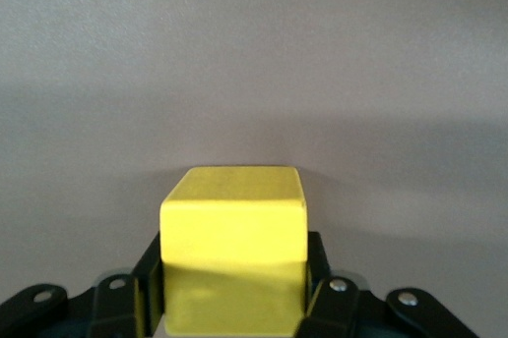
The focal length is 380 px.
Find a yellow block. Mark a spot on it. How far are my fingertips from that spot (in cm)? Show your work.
Where the fingertips would meet: pixel (241, 252), depth ≈ 16.4 cm
Yellow block: pixel (234, 221), depth ≈ 13.0 cm
Forward = object depth - fingertip depth = 13.0 - 16.4 = -3.4 cm
Right of the fingertips ≈ 0.0 cm
Down from the fingertips ≈ -2.3 cm
Total distance = sqrt(forward^2 + right^2 + down^2) = sqrt((-3.4)^2 + 0.0^2 + (-2.3)^2) = 4.1 cm
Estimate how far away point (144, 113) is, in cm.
17.7
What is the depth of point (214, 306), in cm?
13.2
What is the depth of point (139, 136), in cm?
17.8
